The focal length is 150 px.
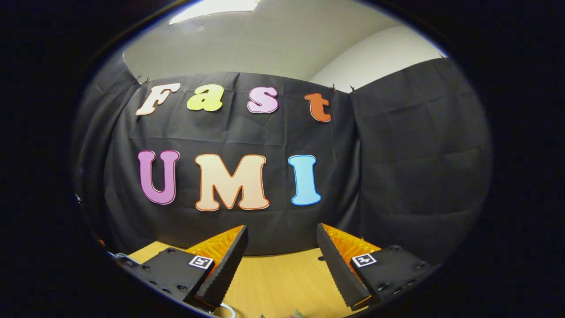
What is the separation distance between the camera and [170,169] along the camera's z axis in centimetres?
48.7

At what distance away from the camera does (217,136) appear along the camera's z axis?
0.628 m

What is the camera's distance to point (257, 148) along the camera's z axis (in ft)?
2.281

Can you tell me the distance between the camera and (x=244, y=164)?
65.3cm

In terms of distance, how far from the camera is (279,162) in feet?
2.344

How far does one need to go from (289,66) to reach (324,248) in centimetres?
255.1

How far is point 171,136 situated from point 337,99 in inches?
46.81

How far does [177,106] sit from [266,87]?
0.578 m

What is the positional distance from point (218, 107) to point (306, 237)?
0.946 meters

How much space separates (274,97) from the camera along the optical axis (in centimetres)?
79.5

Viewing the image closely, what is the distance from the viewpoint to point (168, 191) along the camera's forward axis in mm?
470

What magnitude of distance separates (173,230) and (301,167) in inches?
30.17

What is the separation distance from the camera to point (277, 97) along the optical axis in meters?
0.802

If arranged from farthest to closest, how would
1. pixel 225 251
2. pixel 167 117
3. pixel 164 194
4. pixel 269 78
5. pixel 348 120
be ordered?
pixel 348 120, pixel 269 78, pixel 167 117, pixel 164 194, pixel 225 251

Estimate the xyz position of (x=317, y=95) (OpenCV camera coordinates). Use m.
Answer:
(0.256, -0.569, 0.913)

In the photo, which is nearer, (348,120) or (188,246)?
(188,246)

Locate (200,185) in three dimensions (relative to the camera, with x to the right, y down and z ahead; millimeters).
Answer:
(-370, 115, 550)

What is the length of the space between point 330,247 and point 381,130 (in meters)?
1.006

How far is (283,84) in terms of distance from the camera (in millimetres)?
841

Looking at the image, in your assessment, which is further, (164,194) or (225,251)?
(164,194)

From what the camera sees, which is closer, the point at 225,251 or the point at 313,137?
the point at 225,251

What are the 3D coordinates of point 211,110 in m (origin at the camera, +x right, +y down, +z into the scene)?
(-0.386, -0.321, 0.645)

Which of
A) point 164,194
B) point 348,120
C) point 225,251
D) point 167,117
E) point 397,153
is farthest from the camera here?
point 348,120
